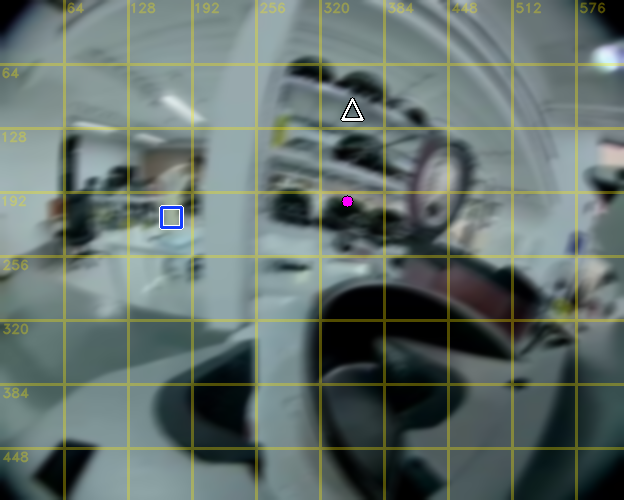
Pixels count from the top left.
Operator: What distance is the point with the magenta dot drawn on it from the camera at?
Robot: 117.7 centimetres
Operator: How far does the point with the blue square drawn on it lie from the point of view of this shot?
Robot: 116.6 centimetres
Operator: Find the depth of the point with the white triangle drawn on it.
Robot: 89.4 centimetres
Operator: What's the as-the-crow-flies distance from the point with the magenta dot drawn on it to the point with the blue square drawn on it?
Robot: 144.6 centimetres
